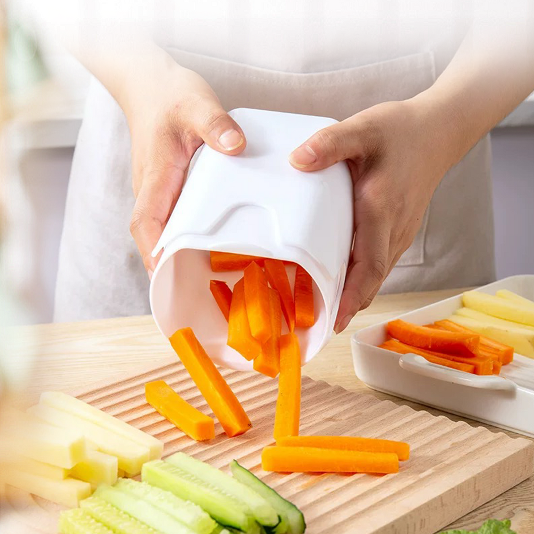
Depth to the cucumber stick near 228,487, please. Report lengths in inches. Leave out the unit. 22.9
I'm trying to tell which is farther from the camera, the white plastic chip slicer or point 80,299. point 80,299
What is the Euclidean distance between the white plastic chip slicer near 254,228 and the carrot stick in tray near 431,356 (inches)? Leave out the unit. 7.3
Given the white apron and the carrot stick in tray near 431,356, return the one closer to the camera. carrot stick in tray
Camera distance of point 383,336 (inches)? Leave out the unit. 29.9
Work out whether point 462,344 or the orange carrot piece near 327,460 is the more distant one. point 462,344
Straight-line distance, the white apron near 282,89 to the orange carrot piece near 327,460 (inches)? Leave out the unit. 15.5
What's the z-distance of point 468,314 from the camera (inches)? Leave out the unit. 31.6
